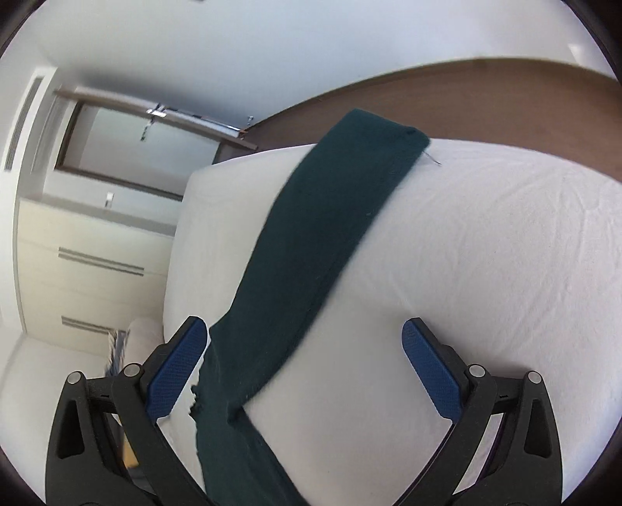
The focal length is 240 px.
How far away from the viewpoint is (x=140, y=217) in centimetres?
246.0

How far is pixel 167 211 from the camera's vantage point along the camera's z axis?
104.92 inches

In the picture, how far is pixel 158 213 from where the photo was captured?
259.5cm

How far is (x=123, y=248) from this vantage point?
1.973 m

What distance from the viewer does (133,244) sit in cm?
204.3

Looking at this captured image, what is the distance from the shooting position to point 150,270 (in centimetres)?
218.3

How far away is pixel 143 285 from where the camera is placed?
85.13 inches

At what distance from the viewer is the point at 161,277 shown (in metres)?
2.272

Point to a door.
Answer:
(144, 136)
